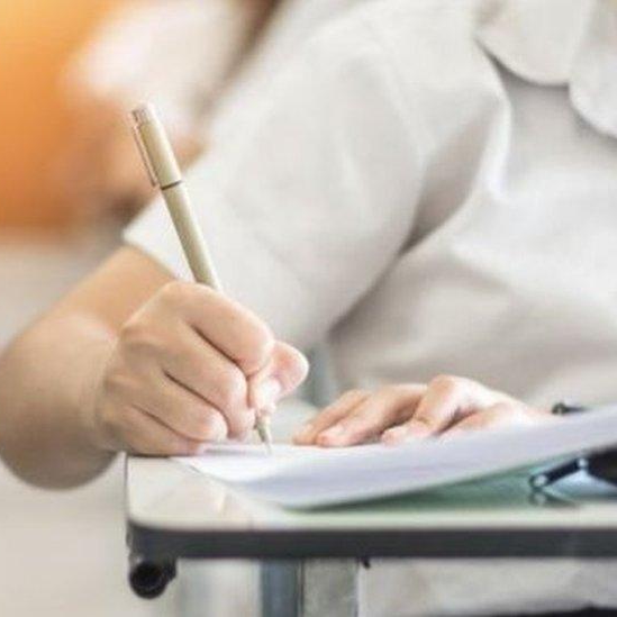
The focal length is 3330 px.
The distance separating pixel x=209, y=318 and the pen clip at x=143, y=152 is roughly 7.0 centimeters.
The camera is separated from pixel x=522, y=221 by 135.6 centimeters.
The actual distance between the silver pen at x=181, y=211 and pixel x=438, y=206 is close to 21.7 centimeters.
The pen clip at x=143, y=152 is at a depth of 118.3 centimeters.
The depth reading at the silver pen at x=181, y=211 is 119.6 centimeters.
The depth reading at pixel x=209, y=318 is 115.2 centimeters.
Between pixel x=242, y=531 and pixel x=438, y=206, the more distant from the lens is pixel x=438, y=206.
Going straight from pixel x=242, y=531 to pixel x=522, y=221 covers 37.6 centimeters.
